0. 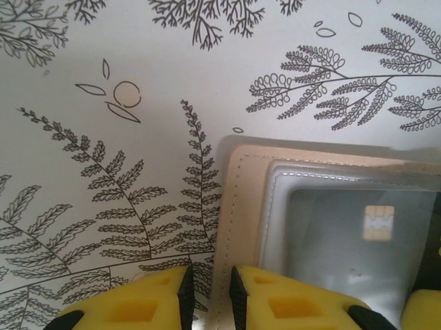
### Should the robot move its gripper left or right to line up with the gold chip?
right

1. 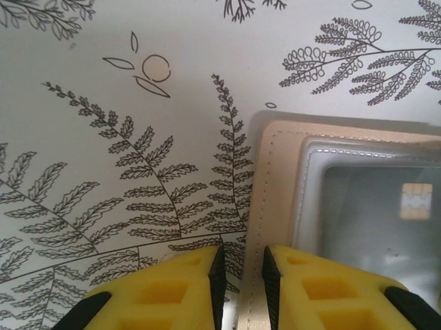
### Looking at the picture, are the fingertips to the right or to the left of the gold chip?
left

